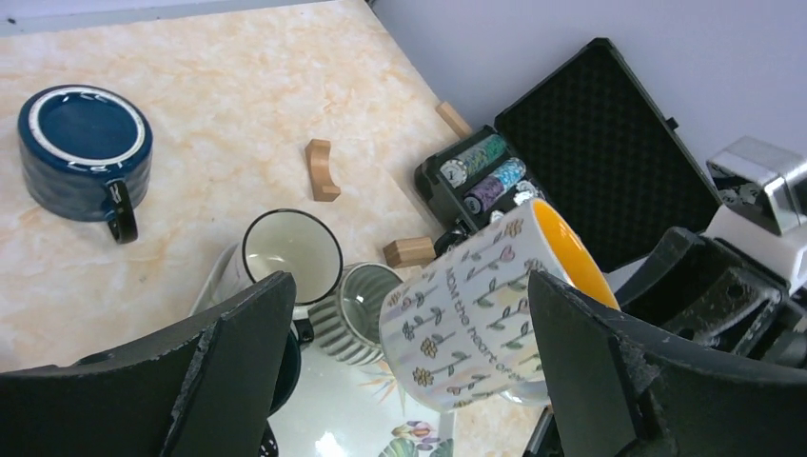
[INFO] forward gap from the jaw tips along the approach axis to the dark blue mug at (82,129): 177 millimeters
[INFO] fingertip-to-handle at (122,223) distance: 300 millimeters
[INFO] fingertip-to-dark blue mug at (82,129) lateral offset: Left: 251 millimeters
